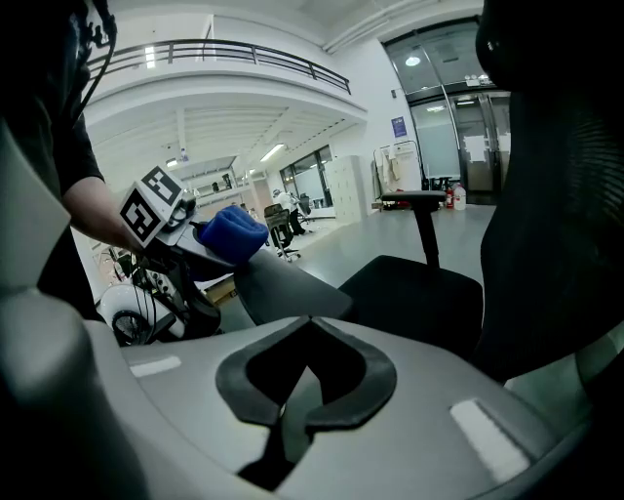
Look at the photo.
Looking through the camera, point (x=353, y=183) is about 359 cm away.
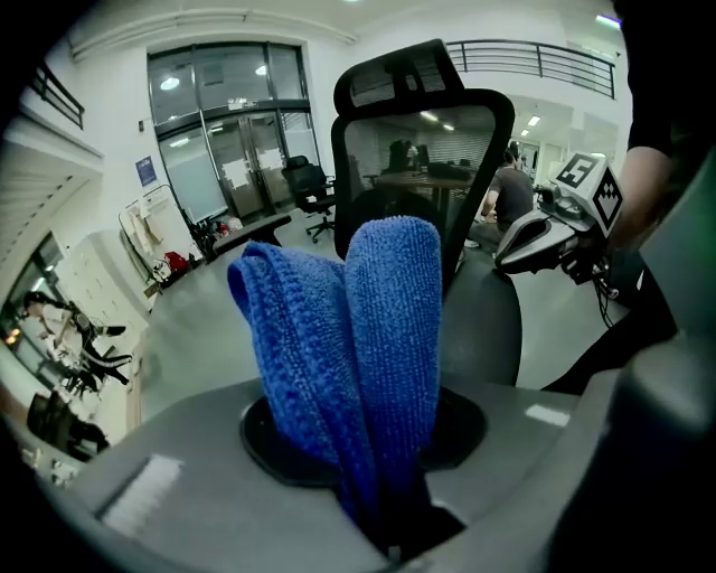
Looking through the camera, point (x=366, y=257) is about 10 cm away.
